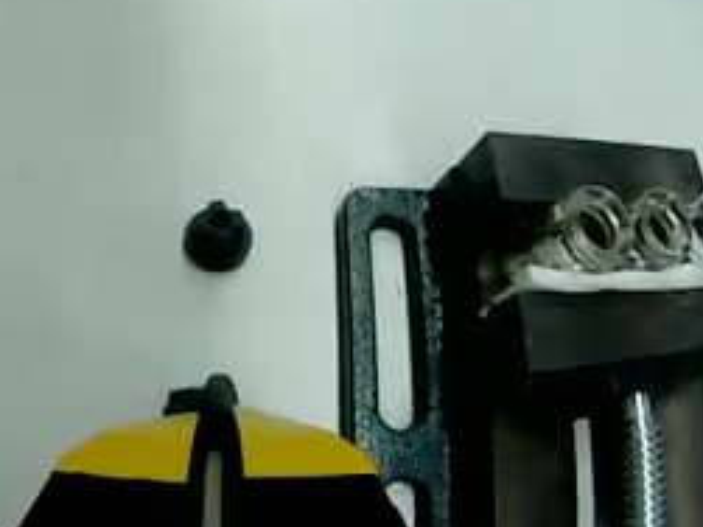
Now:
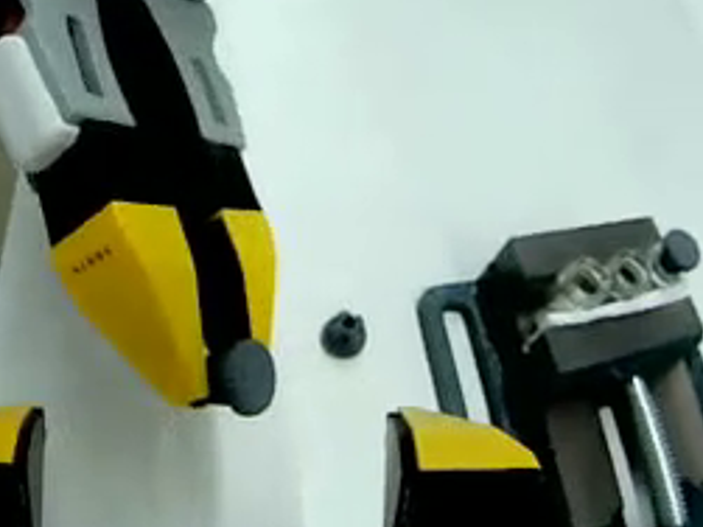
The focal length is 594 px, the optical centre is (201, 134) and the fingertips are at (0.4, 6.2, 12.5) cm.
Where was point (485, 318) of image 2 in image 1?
[433, 251]
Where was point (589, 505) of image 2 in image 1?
out of view
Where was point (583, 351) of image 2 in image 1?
[571, 341]
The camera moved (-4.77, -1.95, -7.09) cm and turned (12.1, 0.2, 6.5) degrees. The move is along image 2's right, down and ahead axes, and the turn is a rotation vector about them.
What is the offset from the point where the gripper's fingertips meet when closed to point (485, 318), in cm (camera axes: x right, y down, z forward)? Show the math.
Same point in image 1: (433, 251)
Lens distortion: too large to triangulate
Depth ≈ 21.7 cm
Right of the camera ≈ 11.7 cm
Down from the camera ≈ 7.6 cm
Offset = (right, down, depth) − fingertips = (11.7, 7.6, 21.7) − (0.4, 6.2, 12.5) = (11.3, 1.4, 9.2) cm
If I closed now, would that point be between the fingertips? no
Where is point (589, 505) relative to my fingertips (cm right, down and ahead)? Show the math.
Same point in image 1: out of view, so can't triangulate
Depth ≈ 14.2 cm
Right of the camera ≈ 13.4 cm
Down from the camera ≈ 12.8 cm
Offset = (right, down, depth) − fingertips = (13.4, 12.8, 14.2) − (0.4, 6.2, 12.5) = (13.0, 6.6, 1.7) cm
If I closed now, would that point be between the fingertips? no
